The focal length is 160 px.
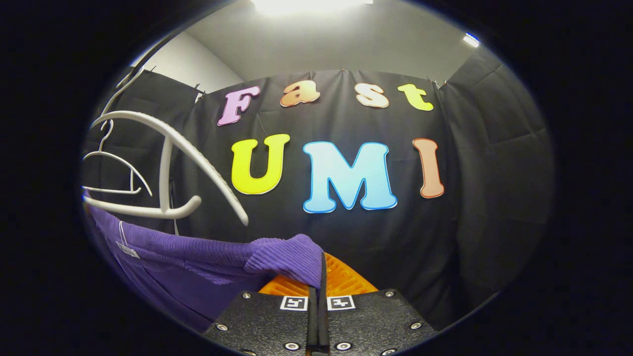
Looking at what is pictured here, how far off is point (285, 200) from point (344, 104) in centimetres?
57.8

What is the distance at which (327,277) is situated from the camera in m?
0.09

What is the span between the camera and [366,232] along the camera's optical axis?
511mm

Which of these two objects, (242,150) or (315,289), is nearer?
(315,289)

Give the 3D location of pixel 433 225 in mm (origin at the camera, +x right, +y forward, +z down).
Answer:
(489, 516, 209)

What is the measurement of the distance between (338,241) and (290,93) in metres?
0.87

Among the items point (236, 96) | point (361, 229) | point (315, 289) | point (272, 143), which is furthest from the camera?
point (236, 96)

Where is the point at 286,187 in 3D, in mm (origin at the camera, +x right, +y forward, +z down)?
(-123, 596, 25)

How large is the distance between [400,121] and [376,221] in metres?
0.53

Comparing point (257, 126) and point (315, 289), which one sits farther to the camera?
point (257, 126)

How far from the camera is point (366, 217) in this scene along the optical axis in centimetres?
52.5

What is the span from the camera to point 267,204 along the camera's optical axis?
585 millimetres

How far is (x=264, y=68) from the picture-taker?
5.566 ft

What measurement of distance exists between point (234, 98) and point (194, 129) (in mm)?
384

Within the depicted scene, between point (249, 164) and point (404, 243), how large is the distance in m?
0.75

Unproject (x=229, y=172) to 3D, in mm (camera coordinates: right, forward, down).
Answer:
(-423, 667, -52)

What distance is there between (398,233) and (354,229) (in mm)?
176

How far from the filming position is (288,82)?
31.09 inches

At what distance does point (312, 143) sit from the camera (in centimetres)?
63.3

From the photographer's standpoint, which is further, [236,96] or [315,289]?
[236,96]

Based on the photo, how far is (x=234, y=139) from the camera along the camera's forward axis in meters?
0.72

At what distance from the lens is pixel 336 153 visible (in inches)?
23.66

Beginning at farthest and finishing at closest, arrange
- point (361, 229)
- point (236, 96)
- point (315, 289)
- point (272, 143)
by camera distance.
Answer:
point (236, 96) > point (272, 143) > point (361, 229) > point (315, 289)
